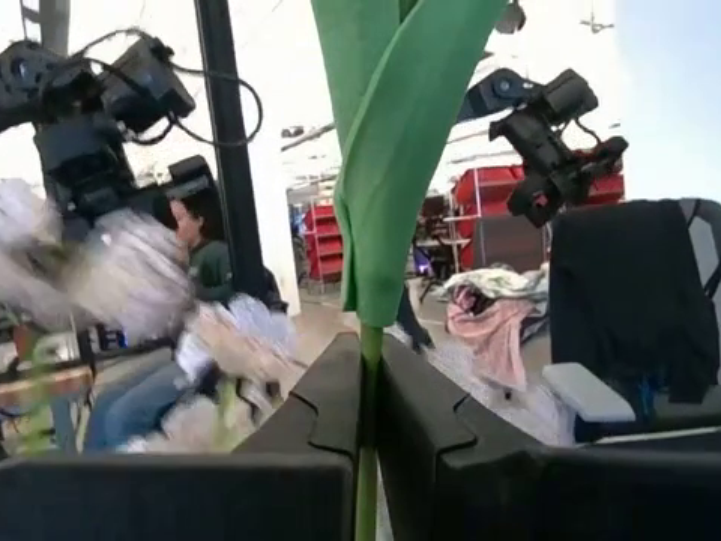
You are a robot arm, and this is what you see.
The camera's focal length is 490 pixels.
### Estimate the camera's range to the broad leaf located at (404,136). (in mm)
Close to 89 millimetres.

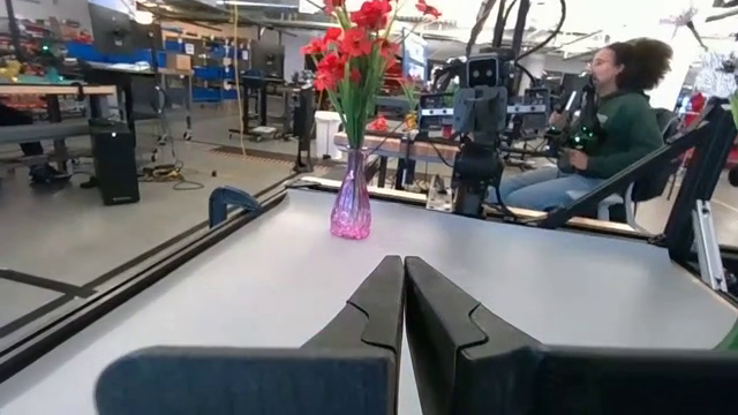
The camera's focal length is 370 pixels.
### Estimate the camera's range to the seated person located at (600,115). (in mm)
Close to 1909 millimetres.

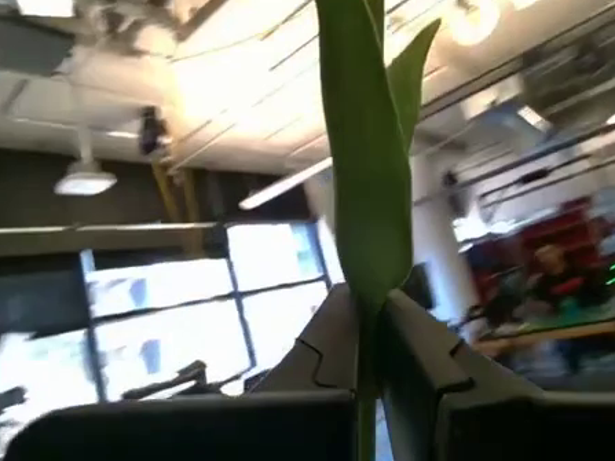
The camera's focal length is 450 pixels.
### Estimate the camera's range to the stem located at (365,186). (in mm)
Close to 93 millimetres.

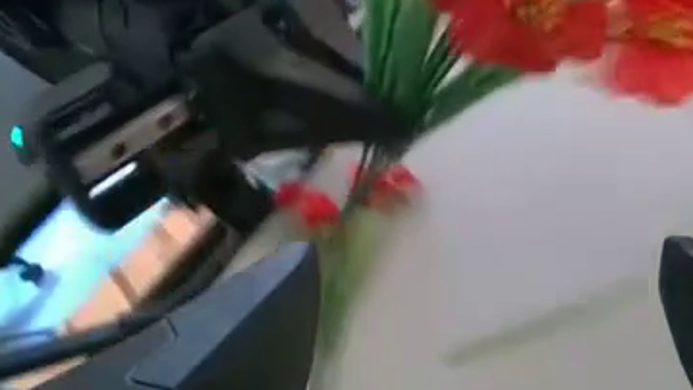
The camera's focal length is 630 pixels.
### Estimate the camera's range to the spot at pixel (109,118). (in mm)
Close to 227 millimetres.

